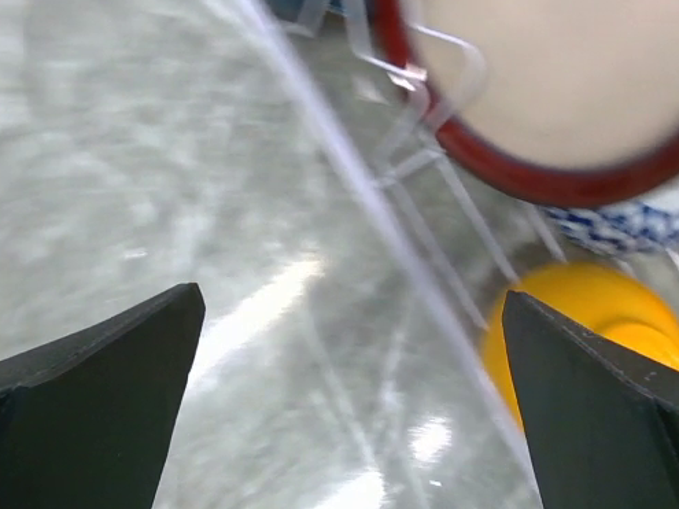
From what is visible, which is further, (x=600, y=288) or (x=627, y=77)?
(x=600, y=288)

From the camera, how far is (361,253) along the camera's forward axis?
0.332 meters

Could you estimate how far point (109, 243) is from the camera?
34.0 cm

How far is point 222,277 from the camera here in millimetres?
336

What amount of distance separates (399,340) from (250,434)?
0.350 feet

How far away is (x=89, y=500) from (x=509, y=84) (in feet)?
0.816

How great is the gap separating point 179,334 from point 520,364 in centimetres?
8.5

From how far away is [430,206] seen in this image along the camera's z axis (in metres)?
0.331

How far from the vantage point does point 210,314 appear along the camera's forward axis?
335 millimetres

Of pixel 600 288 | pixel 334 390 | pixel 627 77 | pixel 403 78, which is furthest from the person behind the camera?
pixel 334 390

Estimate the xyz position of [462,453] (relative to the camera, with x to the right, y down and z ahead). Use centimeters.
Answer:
(7.5, 12.1, 32.5)

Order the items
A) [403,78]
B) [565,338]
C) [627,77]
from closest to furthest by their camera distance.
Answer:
1. [565,338]
2. [627,77]
3. [403,78]

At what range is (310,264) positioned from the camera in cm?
33.4

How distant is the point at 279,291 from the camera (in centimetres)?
33.4

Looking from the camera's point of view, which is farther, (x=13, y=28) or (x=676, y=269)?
(x=13, y=28)

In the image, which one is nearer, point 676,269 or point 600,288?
point 600,288

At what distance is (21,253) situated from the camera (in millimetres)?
343

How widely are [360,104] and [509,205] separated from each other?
0.370 feet

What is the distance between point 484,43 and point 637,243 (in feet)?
0.432

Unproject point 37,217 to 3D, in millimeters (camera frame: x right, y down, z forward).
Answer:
(-187, -23, 343)

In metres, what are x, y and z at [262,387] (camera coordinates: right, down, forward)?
(-0.046, 0.081, 0.332)

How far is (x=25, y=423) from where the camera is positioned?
79mm
